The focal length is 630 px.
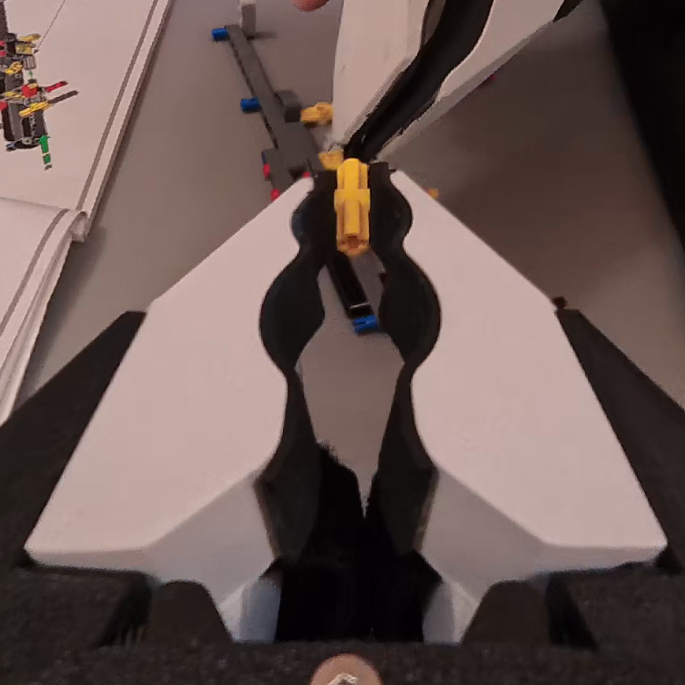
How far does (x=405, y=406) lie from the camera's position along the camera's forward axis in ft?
0.270

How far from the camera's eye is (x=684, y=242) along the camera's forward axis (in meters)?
0.269

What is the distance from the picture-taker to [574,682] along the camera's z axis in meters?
0.055

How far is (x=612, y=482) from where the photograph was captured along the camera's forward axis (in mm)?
74

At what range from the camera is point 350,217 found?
5.16 inches

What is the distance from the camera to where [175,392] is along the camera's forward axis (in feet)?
0.277

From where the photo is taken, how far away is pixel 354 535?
18.9 cm

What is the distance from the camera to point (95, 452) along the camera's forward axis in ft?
0.254
